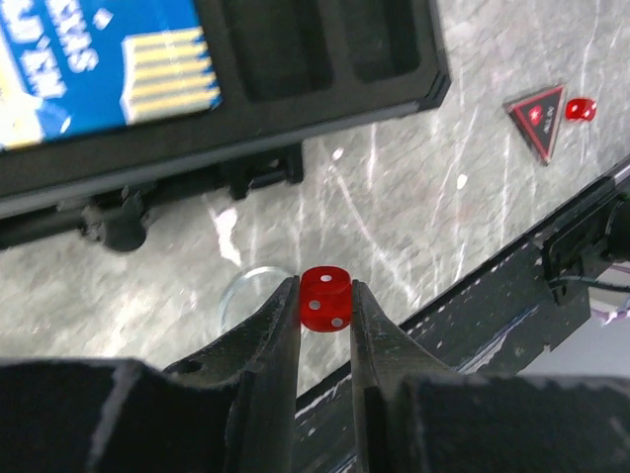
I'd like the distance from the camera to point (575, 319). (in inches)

16.0 in.

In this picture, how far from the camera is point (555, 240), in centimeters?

36.1 cm.

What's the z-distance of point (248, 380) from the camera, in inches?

2.6 in.

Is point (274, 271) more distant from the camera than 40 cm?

No.

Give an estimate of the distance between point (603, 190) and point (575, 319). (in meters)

0.129 m.

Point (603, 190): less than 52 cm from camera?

Yes.

